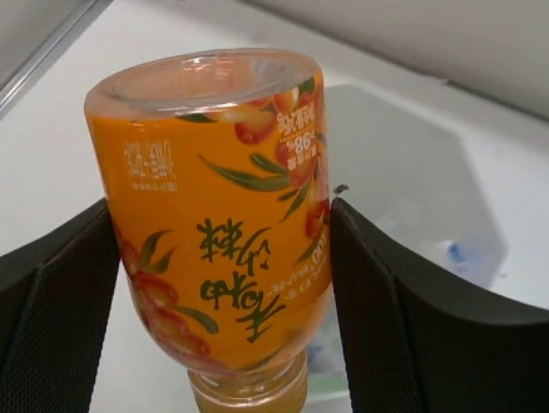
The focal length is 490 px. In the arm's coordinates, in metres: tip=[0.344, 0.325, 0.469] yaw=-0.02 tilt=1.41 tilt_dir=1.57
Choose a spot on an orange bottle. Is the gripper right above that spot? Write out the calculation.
Orange bottle: pixel (209, 138)
Spot straight below the gripper: (226, 206)
Error right in the image ≈ 0.005 m (as if seen from straight overhead; perspective puts the point's pixel left of the landing spot)
Error up in the image ≈ -0.008 m (as if seen from straight overhead; perspective puts the point's pixel above the landing spot)
Image right, in the arm's axes = (cos(yaw), sin(yaw)) = (cos(-0.02), sin(-0.02)) = (1.000, -0.020)
Image up, in the arm's axes = (-sin(yaw), cos(yaw)) = (0.020, 1.000)
Move = error right × image right + error up × image up = 0.005 × (1.000, -0.020) + (-0.008) × (0.020, 1.000) = (0.005, -0.008) m
Target = tip + move = (0.344, 0.325) + (0.005, -0.008) = (0.349, 0.317) m
Distance to move = √(0.005² + (-0.008)²) = 0.009 m
Lined up (within 0.02 m)? 0.009 < 0.02, so yes
